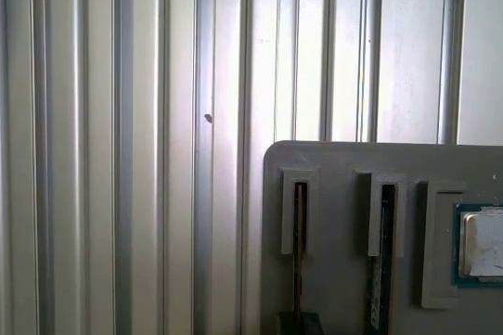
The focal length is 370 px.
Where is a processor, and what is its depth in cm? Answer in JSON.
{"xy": [496, 244], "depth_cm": 16.1}
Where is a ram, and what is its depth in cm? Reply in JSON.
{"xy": [300, 242], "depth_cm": 16.2}
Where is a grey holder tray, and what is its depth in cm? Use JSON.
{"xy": [343, 169], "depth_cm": 17.1}
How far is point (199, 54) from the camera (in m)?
0.18
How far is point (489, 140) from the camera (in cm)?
17.5
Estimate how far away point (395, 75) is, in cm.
17.4
